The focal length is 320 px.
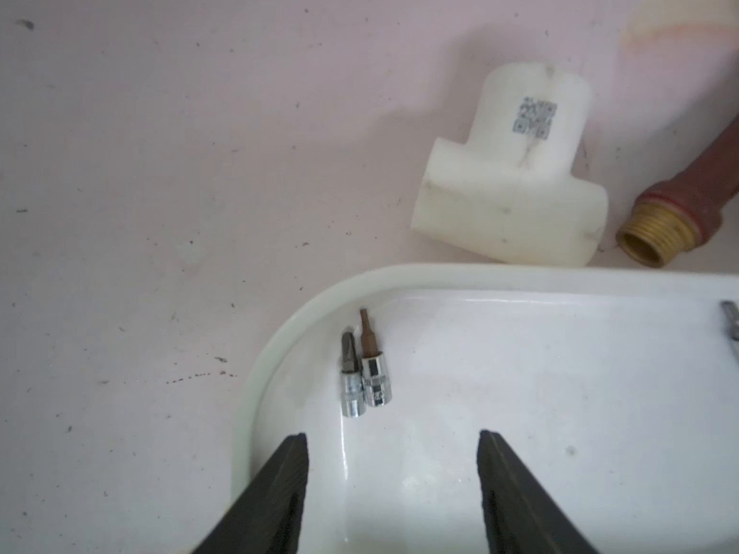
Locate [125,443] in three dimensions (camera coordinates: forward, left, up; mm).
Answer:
(169, 119, -77)

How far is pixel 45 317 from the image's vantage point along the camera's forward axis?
0.543ft

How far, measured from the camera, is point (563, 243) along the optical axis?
0.325ft

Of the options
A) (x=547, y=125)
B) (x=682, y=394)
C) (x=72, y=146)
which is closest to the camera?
(x=547, y=125)

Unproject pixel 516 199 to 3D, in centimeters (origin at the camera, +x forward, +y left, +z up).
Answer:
(10.0, -4.7, 2.3)

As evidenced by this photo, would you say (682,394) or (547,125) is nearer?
(547,125)

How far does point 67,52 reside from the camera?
0.491 feet

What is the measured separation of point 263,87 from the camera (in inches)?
5.55

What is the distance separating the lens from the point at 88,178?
15.5 cm

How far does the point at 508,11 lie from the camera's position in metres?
0.125

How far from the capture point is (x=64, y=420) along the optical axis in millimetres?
171

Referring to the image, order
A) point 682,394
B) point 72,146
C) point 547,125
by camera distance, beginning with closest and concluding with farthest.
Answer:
point 547,125 < point 682,394 < point 72,146

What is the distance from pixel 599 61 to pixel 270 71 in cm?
13.7

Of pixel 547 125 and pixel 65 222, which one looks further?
pixel 65 222

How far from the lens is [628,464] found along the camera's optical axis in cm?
13.7

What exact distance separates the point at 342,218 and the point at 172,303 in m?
0.089

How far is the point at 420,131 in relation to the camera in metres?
0.134

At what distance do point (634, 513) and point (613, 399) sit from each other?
0.053 meters

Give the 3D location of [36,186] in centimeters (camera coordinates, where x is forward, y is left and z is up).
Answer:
(15.8, 15.2, 3.9)

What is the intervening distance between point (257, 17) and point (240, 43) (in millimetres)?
12

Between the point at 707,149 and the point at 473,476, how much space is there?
0.513ft

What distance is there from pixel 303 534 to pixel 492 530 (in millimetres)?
111
